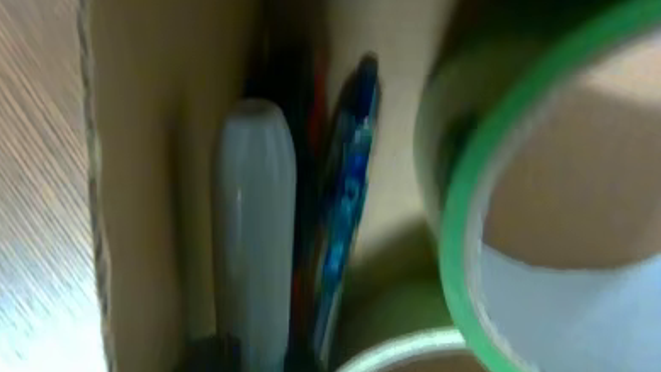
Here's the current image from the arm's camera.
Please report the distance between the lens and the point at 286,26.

I'd estimate 13.8 cm.

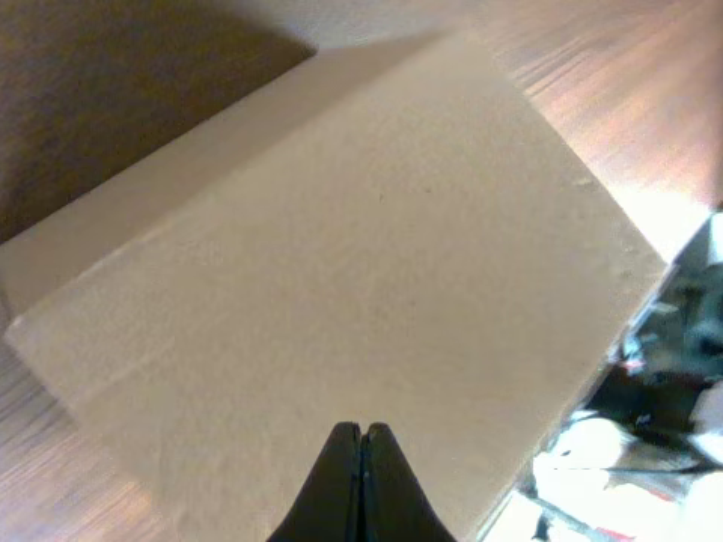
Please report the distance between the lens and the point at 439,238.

I'd estimate 16.9 cm.

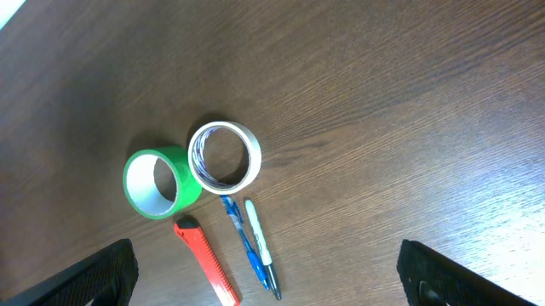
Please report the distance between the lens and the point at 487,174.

I'd estimate 27.6 cm.

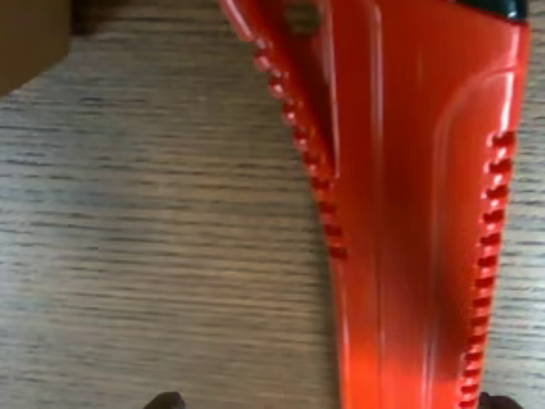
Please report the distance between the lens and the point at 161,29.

I'd estimate 9.3 cm.

